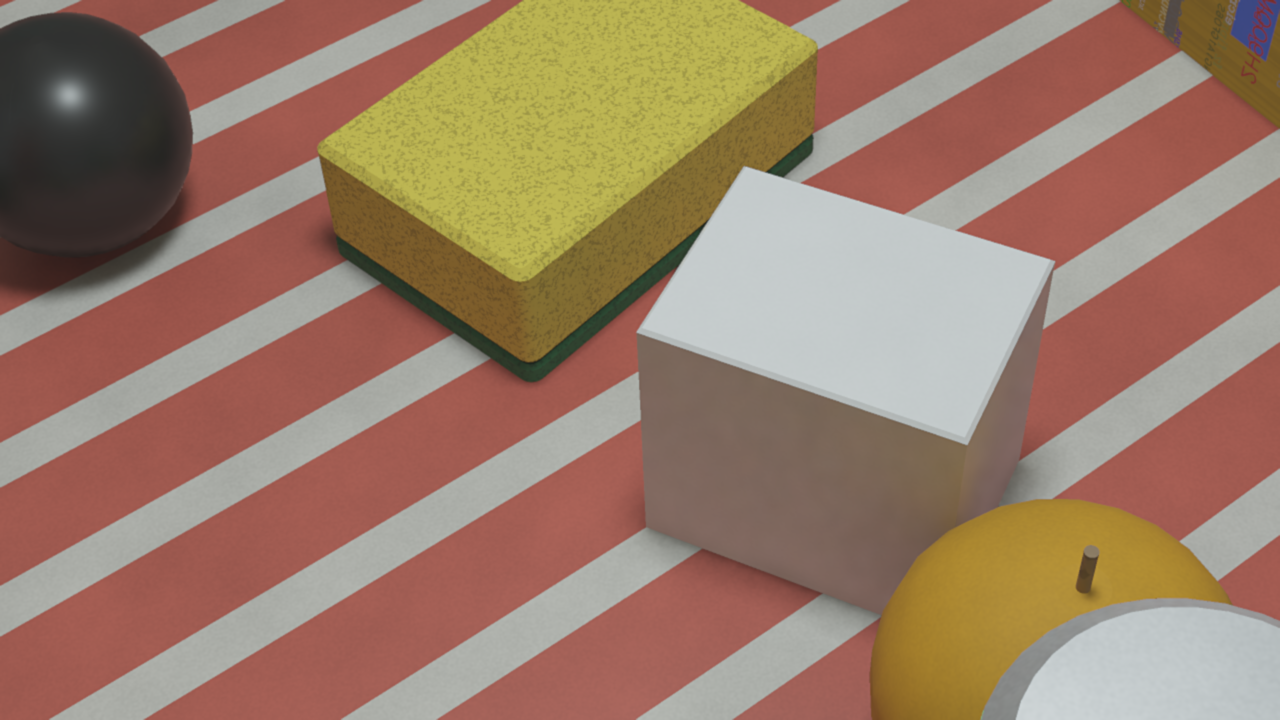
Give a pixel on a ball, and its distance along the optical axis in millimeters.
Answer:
[86,135], 432 millimeters

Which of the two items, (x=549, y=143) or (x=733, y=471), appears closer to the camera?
(x=733, y=471)

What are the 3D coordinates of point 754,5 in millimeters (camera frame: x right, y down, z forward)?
(31, -95, 526)

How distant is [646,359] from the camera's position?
37.1 centimetres

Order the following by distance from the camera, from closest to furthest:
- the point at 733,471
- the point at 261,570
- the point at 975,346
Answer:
the point at 975,346
the point at 733,471
the point at 261,570

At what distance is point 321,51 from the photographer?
0.52 metres

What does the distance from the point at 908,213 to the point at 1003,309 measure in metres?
0.11

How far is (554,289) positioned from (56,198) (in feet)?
0.37

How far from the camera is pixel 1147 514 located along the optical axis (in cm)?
41.1

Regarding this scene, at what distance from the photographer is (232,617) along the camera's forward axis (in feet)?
1.32

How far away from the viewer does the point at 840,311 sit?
14.45 inches

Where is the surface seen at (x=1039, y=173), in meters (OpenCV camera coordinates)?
(0.098, -0.046, 0.480)

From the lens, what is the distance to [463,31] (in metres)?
0.52

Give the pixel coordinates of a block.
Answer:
[834, 385]

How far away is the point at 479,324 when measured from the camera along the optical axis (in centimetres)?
43.8

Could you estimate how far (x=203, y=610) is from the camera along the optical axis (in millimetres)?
403

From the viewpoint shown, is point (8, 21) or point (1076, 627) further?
point (8, 21)

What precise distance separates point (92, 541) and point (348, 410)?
0.202 ft

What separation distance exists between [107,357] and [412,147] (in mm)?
86
